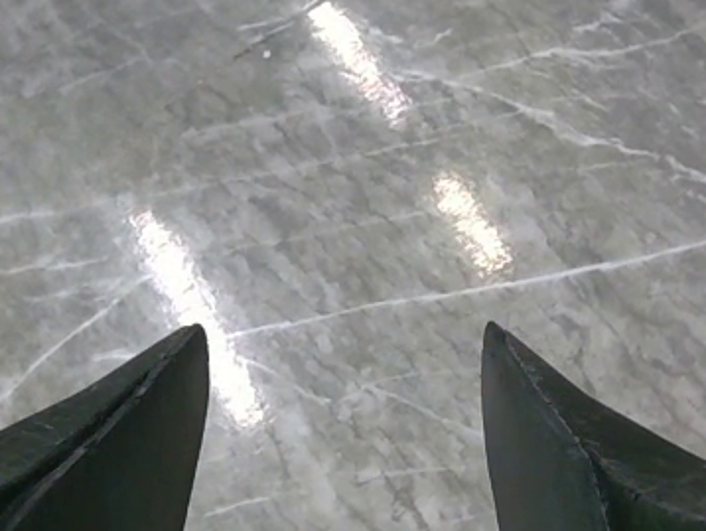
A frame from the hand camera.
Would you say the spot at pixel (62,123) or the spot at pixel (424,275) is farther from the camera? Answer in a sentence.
Of the spot at pixel (62,123) and the spot at pixel (424,275), the one sitting further away is the spot at pixel (62,123).
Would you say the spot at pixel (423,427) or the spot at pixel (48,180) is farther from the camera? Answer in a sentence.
Of the spot at pixel (423,427) and the spot at pixel (48,180), the one sitting further away is the spot at pixel (48,180).
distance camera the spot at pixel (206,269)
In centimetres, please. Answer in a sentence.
From where the picture was taken, the spot at pixel (206,269) is about 37.7 centimetres away.
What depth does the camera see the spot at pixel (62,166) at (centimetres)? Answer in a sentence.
The camera is separated from the spot at pixel (62,166) by 40.6 centimetres.
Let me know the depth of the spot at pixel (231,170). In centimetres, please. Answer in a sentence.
The spot at pixel (231,170) appears at a camera distance of 38.6 centimetres.
